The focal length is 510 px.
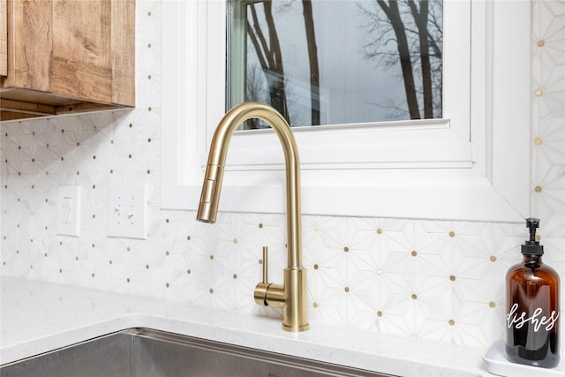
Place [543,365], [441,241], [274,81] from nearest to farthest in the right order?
[543,365] < [441,241] < [274,81]

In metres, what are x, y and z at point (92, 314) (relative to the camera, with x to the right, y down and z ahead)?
(-0.38, 0.25, 1.02)

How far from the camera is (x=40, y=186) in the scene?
1.40 metres

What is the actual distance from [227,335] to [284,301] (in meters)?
0.13

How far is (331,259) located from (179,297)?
386 millimetres

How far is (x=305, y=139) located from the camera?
3.37 feet

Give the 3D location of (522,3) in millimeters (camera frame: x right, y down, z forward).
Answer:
(373, -287, 791)

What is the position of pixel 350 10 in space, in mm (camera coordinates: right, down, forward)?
(134, -350, 997)

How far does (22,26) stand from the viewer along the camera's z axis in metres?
0.99

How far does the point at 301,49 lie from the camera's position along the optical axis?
105 centimetres

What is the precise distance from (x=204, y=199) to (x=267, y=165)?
0.29 meters

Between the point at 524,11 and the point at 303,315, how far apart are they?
616 mm

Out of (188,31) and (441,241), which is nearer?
(441,241)

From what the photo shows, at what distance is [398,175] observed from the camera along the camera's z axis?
913 millimetres

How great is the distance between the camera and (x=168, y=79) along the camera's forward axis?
115 centimetres

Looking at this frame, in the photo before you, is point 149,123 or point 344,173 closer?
point 344,173

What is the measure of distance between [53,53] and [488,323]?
97 centimetres

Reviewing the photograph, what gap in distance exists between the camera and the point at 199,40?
1.15m

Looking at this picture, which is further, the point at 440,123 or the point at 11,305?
the point at 11,305

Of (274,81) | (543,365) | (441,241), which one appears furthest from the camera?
(274,81)

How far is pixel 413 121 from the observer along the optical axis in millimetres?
925

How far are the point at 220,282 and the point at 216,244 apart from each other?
82 mm

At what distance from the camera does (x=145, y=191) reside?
46.5 inches
